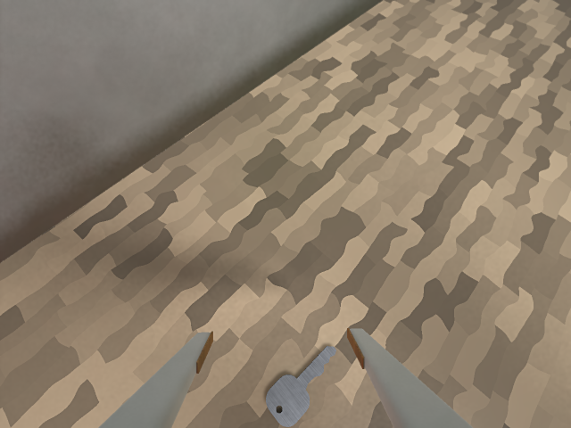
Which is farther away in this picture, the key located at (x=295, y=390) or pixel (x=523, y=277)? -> Of the key located at (x=295, y=390) and pixel (x=523, y=277), the one sitting further away is pixel (x=523, y=277).
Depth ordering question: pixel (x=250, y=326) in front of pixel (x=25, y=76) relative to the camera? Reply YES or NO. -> YES.
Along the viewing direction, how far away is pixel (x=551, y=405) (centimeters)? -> The estimated depth of pixel (x=551, y=405) from the camera is 17.9 cm.
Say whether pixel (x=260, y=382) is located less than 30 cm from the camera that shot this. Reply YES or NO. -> YES.
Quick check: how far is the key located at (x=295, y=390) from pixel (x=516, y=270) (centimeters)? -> Taking depth into account, the key located at (x=295, y=390) and pixel (x=516, y=270) are 18.9 cm apart.
